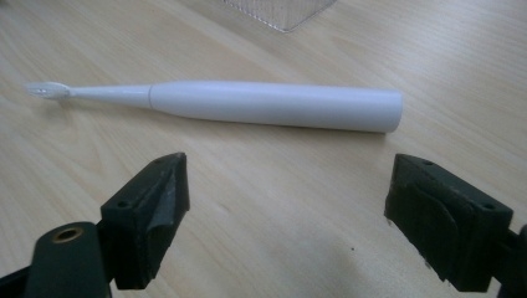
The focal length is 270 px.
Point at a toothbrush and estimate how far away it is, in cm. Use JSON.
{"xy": [249, 104], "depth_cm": 16.2}
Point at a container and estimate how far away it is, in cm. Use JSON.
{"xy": [282, 14], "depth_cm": 21.4}
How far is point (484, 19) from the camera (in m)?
0.233
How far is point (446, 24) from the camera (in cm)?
23.0
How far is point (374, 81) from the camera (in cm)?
19.5
